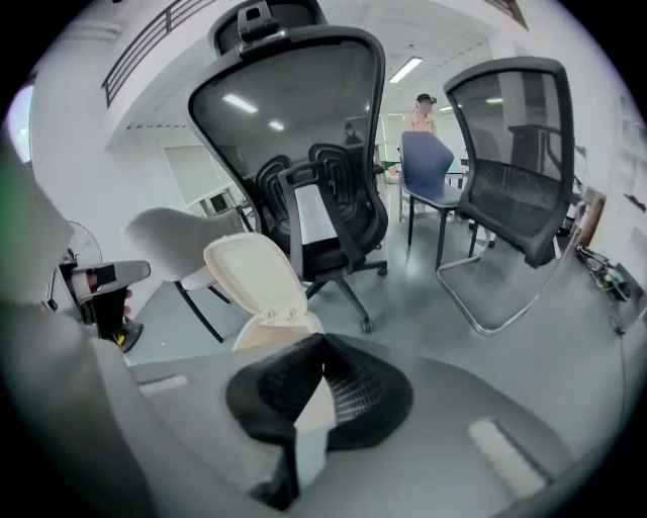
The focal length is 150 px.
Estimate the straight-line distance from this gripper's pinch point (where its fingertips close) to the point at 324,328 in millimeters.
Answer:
698

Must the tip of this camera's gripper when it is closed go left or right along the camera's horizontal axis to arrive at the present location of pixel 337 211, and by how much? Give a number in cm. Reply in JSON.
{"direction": "right", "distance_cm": 4.1}

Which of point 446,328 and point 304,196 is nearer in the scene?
point 304,196

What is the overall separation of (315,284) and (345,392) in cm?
74.5

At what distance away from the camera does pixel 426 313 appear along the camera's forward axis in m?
0.663

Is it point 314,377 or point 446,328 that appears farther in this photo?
point 446,328

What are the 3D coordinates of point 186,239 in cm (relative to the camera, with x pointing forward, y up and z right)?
(39.1, 6.2, -44.5)

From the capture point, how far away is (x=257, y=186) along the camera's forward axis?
42.6cm

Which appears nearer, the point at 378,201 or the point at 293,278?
the point at 293,278

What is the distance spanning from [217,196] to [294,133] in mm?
4099

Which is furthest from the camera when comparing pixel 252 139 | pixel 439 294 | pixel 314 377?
pixel 439 294

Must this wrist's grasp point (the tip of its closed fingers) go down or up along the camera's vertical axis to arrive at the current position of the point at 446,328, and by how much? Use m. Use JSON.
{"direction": "down", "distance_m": 0.274}

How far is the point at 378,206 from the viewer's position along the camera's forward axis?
0.481 meters

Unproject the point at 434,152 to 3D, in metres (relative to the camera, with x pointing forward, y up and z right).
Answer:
(0.808, 0.747, 0.767)

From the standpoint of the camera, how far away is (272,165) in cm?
38.7

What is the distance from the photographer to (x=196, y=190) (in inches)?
111.92

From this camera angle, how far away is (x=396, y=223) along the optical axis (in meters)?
1.497

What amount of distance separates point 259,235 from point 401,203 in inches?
77.86

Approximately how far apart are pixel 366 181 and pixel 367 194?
0.145 ft

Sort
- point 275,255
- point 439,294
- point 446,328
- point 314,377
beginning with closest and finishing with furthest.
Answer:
point 314,377
point 275,255
point 446,328
point 439,294

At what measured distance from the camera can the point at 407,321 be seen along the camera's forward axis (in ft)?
2.163

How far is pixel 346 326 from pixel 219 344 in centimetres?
79.4

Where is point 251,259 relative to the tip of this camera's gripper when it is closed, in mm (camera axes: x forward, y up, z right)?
(164, 51, -131)

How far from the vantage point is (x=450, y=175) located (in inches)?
50.92

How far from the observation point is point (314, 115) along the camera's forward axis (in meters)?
0.300

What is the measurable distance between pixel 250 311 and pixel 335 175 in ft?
1.499

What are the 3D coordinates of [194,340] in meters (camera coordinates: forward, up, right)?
(0.819, -0.586, -0.933)
